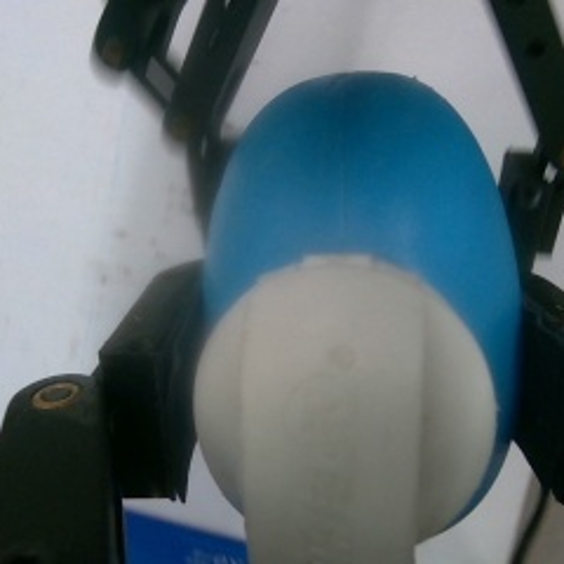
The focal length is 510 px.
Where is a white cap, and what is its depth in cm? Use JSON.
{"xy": [346, 407], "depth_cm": 6.2}
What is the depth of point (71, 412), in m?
0.068
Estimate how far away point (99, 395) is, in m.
0.072
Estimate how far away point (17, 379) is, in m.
0.343
